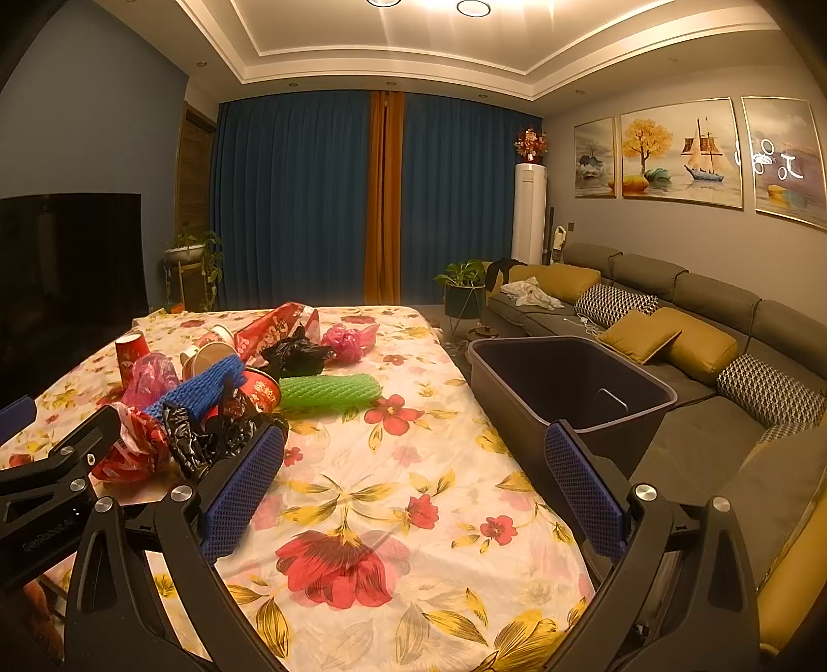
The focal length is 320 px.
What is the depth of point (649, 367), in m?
1.26
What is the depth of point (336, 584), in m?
0.16
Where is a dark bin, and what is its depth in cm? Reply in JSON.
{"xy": [530, 383], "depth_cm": 47.1}
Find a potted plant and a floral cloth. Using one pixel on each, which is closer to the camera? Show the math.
Potted plant: at (463, 280), depth ≈ 147.6 cm
Floral cloth: at (400, 542), depth ≈ 19.8 cm
Comparison: 19.8 < 147.6
Closer: floral cloth
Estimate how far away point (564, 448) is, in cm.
8.8
